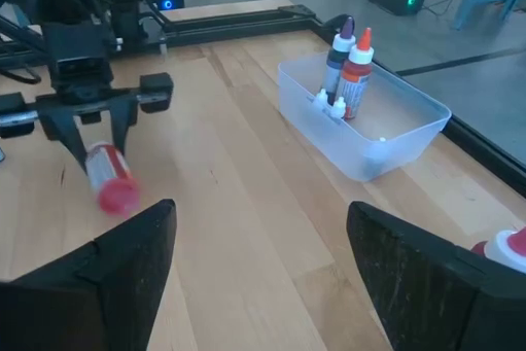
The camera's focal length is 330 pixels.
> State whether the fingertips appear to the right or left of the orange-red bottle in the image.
left
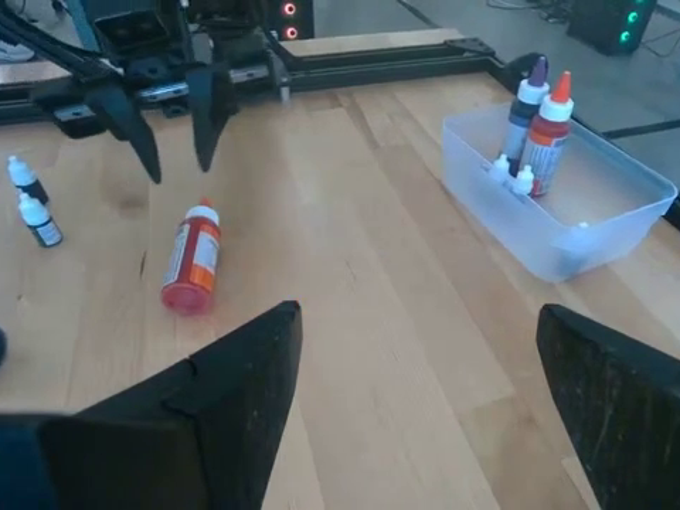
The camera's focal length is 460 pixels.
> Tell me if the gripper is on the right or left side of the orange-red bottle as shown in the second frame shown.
right
